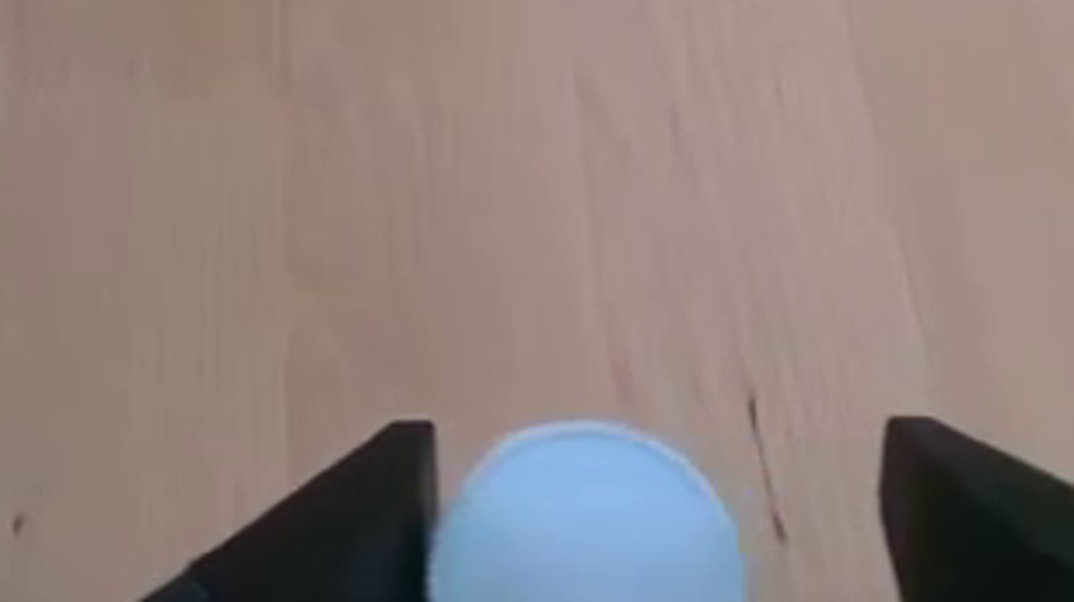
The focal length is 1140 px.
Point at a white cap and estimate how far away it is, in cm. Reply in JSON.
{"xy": [589, 579], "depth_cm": 9.4}
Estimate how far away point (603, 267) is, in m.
0.172
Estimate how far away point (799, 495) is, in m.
0.158
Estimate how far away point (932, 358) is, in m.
0.168
